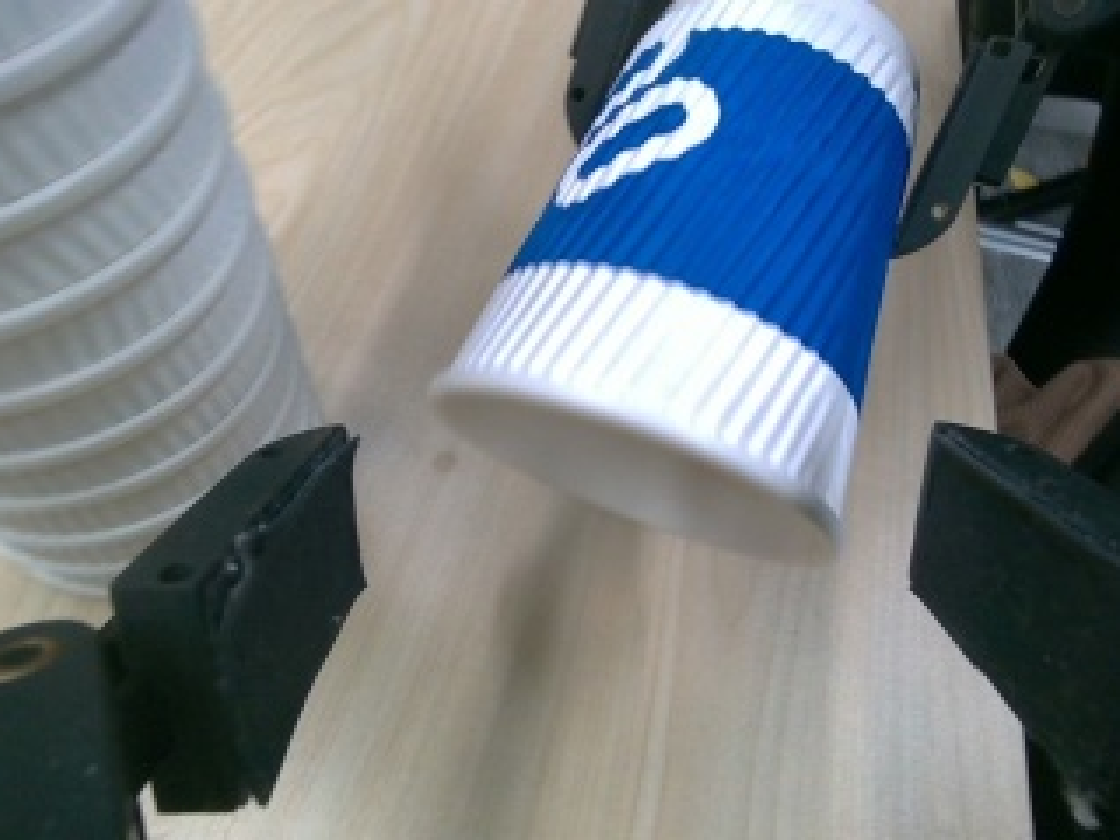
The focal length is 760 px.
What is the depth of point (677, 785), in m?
0.164
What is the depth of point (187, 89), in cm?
10.7
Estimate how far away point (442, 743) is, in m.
0.164
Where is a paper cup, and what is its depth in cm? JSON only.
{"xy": [652, 376], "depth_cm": 10.5}
